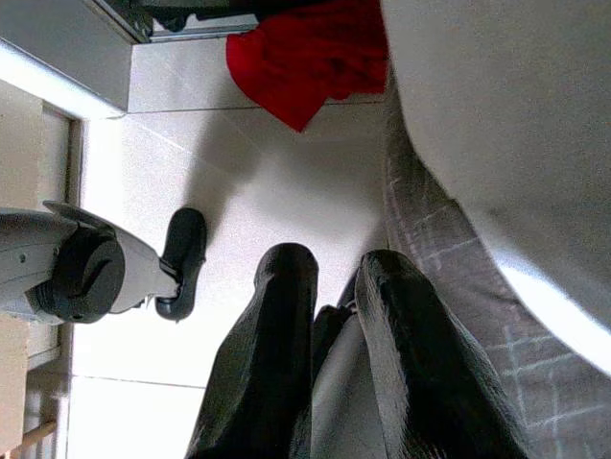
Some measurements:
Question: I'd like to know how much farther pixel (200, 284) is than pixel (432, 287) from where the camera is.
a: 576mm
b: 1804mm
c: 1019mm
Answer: a

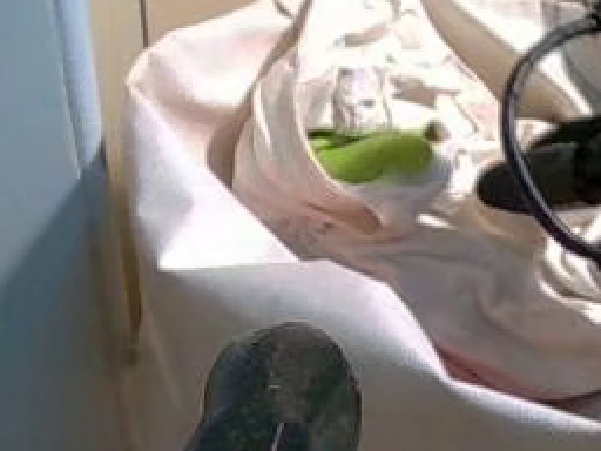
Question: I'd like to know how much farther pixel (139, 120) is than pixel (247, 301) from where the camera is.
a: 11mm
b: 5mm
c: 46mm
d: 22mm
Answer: c

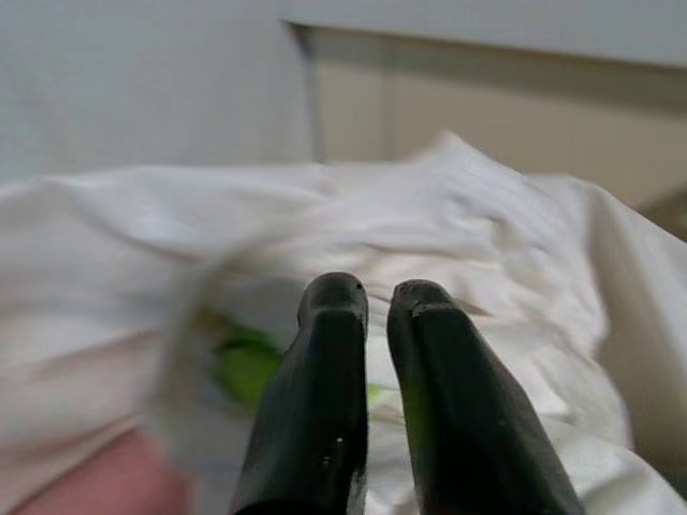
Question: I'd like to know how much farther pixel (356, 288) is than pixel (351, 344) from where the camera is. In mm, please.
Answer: 25mm

